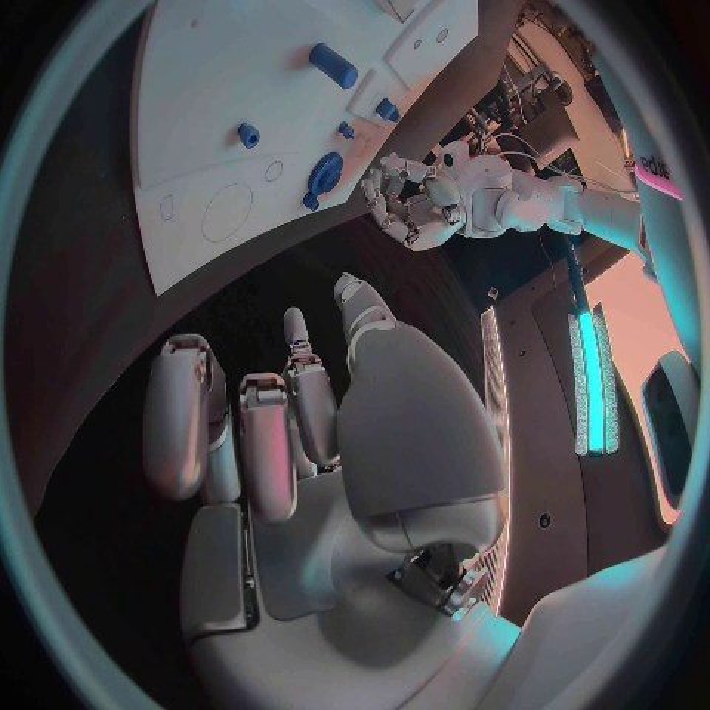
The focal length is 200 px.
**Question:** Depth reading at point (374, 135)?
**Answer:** 25cm

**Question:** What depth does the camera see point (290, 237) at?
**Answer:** 35cm

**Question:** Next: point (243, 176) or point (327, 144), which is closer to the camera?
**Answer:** point (243, 176)

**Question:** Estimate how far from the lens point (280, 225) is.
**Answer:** 29cm

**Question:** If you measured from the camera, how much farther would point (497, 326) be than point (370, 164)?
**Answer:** 219cm

